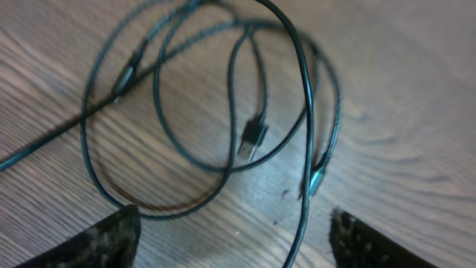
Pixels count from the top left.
- claw tip to the small plug seen at (256, 129) distance: 105 millimetres.
